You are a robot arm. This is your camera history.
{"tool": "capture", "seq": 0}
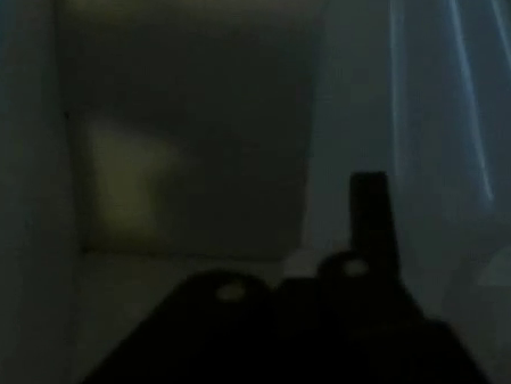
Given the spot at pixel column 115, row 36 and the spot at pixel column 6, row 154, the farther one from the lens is the spot at pixel column 115, row 36.
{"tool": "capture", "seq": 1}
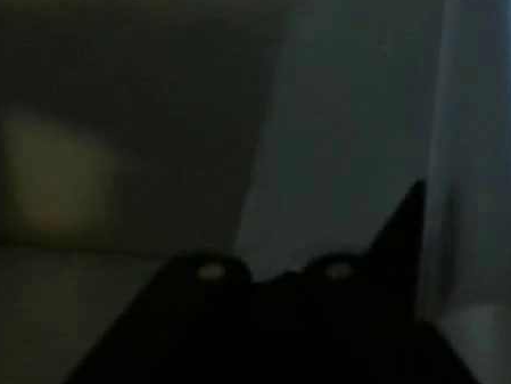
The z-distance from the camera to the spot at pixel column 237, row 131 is 34 cm.
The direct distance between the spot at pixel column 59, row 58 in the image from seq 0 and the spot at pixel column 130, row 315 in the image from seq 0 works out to 25 cm.
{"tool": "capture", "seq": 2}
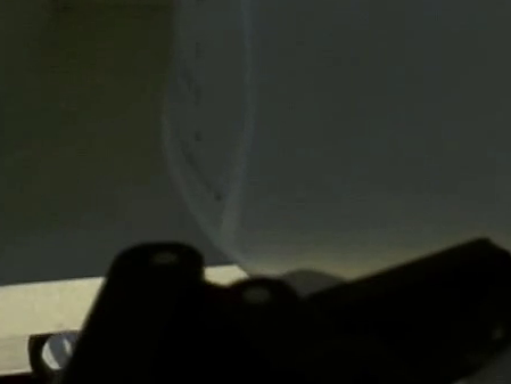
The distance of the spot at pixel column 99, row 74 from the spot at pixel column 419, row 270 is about 26 cm.
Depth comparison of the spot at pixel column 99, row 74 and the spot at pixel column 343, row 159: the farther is the spot at pixel column 99, row 74.
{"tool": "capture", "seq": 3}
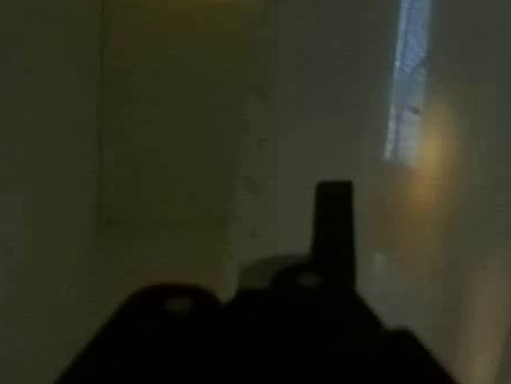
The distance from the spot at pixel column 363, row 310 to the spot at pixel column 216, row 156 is 40 cm.
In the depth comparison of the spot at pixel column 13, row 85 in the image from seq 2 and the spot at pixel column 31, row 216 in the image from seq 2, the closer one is the spot at pixel column 31, row 216 in the image from seq 2.
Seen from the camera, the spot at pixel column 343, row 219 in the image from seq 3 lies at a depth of 15 cm.
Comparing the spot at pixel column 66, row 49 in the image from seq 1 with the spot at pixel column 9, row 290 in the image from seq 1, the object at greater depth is the spot at pixel column 9, row 290 in the image from seq 1.
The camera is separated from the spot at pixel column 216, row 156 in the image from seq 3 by 51 cm.
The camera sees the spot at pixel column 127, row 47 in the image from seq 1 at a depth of 29 cm.
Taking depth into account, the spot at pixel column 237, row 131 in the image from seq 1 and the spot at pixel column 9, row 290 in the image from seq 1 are 20 cm apart.
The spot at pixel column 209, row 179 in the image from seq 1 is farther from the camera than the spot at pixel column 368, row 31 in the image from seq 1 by 12 cm.
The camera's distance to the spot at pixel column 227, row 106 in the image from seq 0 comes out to 35 cm.
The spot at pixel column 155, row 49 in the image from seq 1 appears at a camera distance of 29 cm.
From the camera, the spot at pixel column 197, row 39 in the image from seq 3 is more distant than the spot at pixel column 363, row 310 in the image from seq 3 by 37 cm.
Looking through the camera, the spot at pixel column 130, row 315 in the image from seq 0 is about 53 cm away.
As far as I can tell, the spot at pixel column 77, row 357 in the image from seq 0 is 51 cm from the camera.
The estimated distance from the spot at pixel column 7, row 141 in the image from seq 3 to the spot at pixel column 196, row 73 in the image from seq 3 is 29 cm.
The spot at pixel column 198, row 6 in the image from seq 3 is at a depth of 48 cm.
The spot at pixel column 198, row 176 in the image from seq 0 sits 42 cm from the camera.
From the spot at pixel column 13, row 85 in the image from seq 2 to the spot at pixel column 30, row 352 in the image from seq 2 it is 11 cm.
